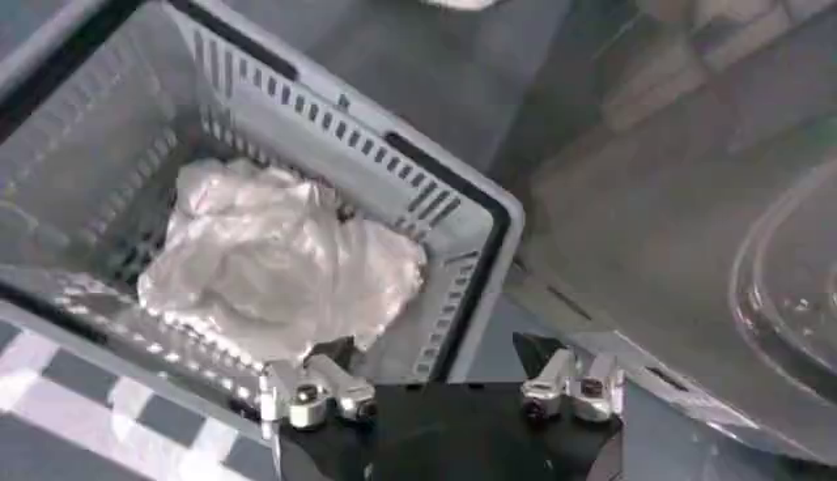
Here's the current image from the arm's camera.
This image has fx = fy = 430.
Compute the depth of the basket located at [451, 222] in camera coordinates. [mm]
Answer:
Around 462 millimetres.
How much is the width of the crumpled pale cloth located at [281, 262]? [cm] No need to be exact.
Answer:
Around 27 centimetres.
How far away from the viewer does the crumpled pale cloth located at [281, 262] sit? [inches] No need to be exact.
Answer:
Around 19 inches.
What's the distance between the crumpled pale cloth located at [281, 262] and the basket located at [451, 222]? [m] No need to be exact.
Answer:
Around 0.19 metres.
